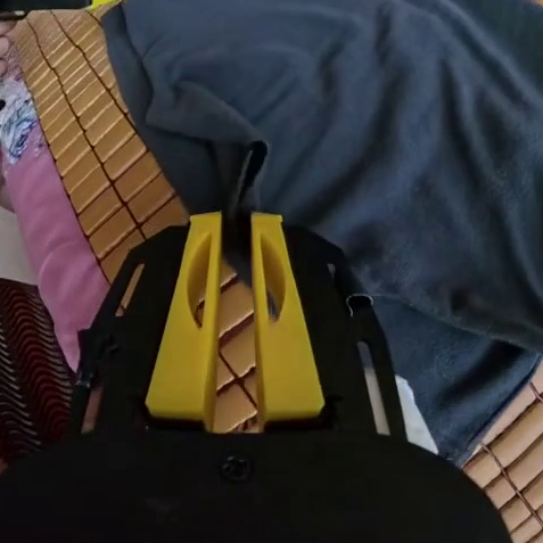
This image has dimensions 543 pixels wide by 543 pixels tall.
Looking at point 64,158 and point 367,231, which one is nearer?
point 367,231

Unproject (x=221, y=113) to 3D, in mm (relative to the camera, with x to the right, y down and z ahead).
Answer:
(-28, -92, 170)

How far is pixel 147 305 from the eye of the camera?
7.9 centimetres

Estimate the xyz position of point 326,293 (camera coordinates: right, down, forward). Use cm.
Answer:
(1.5, 0.6, 8.7)

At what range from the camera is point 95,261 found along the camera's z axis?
0.195m

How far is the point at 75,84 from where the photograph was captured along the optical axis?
9.20 inches

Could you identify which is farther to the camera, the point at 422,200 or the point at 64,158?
the point at 64,158

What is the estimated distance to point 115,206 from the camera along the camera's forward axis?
0.197m

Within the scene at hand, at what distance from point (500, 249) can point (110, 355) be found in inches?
6.62

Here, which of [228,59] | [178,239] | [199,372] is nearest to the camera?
[199,372]

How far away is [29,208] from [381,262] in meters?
0.281

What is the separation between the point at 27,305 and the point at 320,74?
20.40 inches

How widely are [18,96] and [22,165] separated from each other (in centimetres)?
11.6

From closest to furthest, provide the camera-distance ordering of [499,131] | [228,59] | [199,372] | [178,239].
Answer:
[199,372], [178,239], [499,131], [228,59]

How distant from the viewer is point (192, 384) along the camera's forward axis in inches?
2.60

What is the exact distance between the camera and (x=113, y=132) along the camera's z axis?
0.209 m

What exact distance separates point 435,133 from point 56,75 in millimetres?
354

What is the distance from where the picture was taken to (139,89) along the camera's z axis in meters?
0.206

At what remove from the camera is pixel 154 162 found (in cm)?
19.6

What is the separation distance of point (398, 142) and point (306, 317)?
0.128m

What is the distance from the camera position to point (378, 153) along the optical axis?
16.2 centimetres

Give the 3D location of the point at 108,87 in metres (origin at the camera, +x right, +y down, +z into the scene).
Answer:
(-0.138, -0.155, 0.220)

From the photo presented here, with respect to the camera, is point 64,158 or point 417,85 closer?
point 417,85
